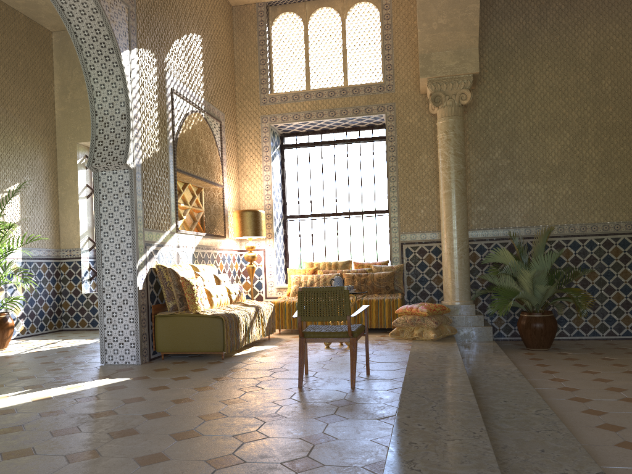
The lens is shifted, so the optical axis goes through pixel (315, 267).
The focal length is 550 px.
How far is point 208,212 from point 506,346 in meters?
7.03

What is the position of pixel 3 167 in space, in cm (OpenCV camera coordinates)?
(-728, -233, 1273)

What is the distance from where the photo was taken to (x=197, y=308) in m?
9.01

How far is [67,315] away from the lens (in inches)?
573

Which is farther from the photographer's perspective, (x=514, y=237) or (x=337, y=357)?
(x=514, y=237)

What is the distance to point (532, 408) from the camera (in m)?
5.97

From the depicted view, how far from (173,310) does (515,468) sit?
6.37 metres

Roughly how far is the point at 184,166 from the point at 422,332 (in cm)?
553

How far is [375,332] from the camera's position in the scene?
11.6m

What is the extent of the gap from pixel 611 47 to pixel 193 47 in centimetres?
890

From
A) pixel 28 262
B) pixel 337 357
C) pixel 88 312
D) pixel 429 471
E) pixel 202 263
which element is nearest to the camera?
pixel 429 471

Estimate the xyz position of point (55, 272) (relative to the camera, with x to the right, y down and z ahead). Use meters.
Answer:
(-6.85, 0.13, 14.35)

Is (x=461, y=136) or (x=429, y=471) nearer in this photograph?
(x=429, y=471)

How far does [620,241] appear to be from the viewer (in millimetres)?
11789

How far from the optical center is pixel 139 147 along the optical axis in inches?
350

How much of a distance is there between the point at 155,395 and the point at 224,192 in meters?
6.96

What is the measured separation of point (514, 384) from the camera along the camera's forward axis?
23.5ft

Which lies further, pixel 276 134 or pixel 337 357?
pixel 276 134

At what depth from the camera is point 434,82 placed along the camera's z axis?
37.8ft

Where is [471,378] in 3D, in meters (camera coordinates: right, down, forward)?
(2.18, 1.54, 7.64)

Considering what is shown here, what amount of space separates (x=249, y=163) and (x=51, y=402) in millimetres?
8405

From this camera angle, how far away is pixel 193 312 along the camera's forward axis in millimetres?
8898

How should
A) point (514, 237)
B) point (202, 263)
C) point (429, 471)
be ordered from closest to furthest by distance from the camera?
1. point (429, 471)
2. point (202, 263)
3. point (514, 237)
